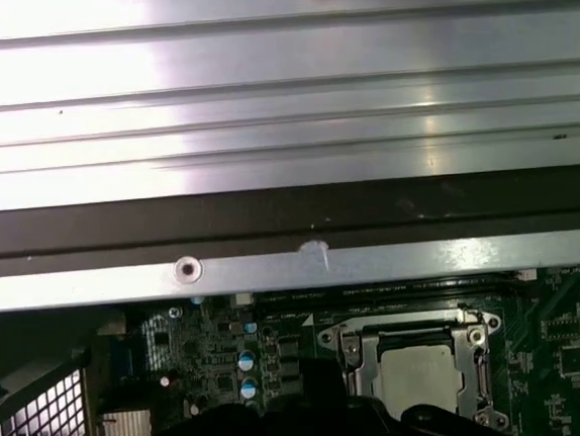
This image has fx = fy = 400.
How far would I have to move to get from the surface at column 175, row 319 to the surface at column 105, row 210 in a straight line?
6.4 in
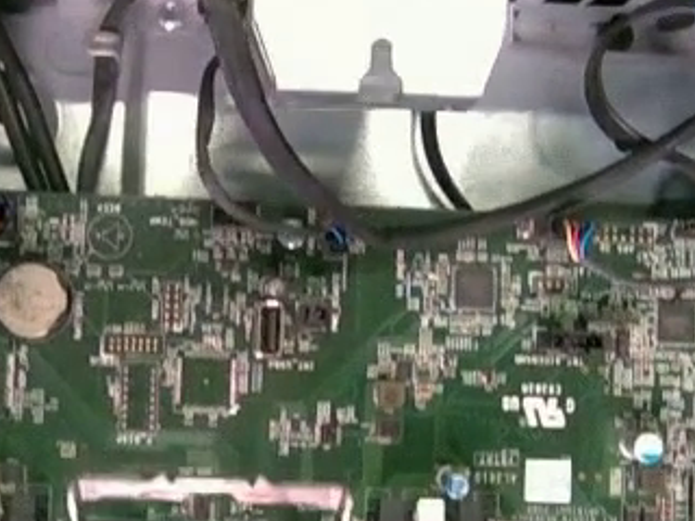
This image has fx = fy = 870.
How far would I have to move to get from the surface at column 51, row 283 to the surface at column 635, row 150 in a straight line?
6.3 in
